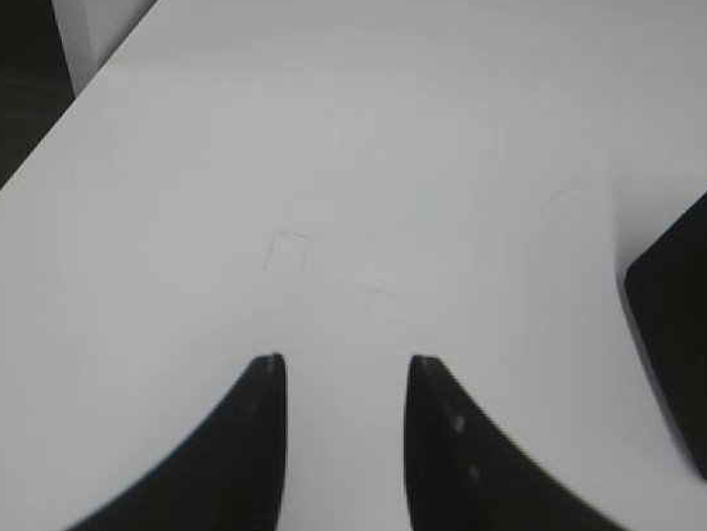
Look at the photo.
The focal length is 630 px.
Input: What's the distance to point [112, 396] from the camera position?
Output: About 331 millimeters.
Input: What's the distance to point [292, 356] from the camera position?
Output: About 356 millimeters.
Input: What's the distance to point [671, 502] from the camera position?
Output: About 320 millimeters.
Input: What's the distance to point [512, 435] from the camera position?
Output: About 337 millimeters.
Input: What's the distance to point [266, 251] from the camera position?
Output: About 404 millimeters.
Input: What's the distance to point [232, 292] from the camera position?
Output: About 381 millimeters.
